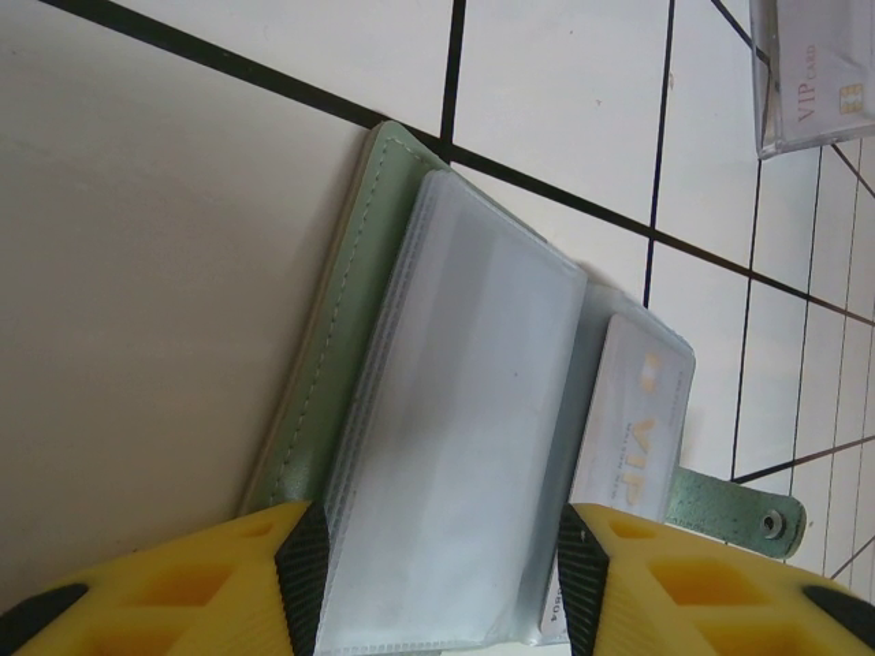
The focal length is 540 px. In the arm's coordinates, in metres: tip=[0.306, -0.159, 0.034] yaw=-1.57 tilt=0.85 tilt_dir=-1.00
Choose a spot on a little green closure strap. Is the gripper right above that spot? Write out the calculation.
Little green closure strap: pixel (763, 522)
Going straight down, the gripper lands at: (385, 503)
Offset right in the picture ≈ 0.143 m
Offset up in the picture ≈ -0.036 m
Picture right, in the arm's axes = (cos(yaw), sin(yaw)) = (cos(-1.57), sin(-1.57)) = (0.001, -1.000)
Picture up, in the arm's axes = (-sin(yaw), cos(yaw)) = (1.000, 0.001)
Move = offset right × picture right + offset up × picture up = 0.143 × (0.001, -1.000) + (-0.036) × (1.000, 0.001) = (-0.036, -0.143) m
Target = tip + move = (0.306, -0.159) + (-0.036, -0.143) = (0.270, -0.302) m
Distance to move = √((-0.036)² + (-0.143)²) = 0.147 m
Lined up (within 0.02 m)? 0.147 ≥ 0.02, so no
